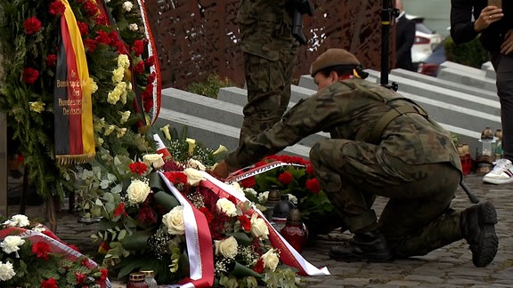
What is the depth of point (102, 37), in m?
10.63
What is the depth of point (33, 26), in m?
10.17
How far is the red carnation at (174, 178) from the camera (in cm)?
955.0
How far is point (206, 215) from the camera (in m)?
9.30
